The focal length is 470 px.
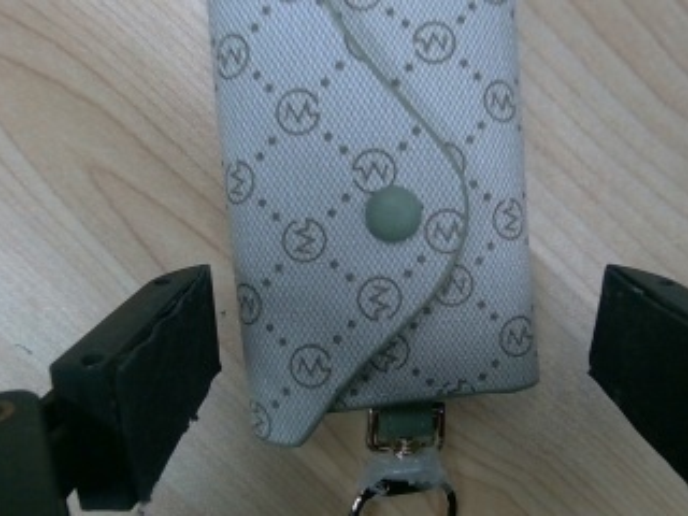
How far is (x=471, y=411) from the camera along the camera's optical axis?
0.115 meters

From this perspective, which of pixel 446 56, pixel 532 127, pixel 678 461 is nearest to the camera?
pixel 678 461

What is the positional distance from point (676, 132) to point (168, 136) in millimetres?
123

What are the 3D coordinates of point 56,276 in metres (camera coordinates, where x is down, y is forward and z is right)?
(0.004, 0.115, -0.069)

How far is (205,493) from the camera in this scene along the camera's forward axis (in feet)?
0.387

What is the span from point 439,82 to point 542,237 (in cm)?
4.8

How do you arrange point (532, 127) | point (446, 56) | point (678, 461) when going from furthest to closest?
point (532, 127) → point (446, 56) → point (678, 461)

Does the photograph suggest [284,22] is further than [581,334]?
No

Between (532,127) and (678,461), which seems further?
(532,127)

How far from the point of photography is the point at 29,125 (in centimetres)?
11.3

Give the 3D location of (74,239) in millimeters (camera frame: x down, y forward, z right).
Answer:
(-4, 114, -64)

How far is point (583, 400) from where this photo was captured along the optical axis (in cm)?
11.5

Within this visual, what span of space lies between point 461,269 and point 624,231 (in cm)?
5.2

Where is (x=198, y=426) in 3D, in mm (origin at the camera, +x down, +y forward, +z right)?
(42, 117, -36)

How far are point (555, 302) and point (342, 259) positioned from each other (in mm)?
60

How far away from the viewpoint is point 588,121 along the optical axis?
111 millimetres

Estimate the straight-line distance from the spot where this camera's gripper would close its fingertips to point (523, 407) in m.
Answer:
0.044

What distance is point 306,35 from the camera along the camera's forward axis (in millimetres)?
85

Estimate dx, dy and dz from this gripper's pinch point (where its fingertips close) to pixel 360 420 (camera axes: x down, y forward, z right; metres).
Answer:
(0.034, 0.004, -0.010)

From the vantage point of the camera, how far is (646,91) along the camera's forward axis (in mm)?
110

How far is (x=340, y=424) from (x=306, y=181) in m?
0.063

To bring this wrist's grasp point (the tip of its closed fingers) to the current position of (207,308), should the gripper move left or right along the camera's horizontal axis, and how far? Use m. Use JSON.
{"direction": "left", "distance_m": 0.039}

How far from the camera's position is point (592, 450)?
0.381ft

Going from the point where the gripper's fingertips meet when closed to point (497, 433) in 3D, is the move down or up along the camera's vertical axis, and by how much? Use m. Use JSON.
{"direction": "down", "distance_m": 0.038}

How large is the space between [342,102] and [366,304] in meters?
0.037

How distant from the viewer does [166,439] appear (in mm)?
74

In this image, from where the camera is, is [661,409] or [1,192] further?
[1,192]
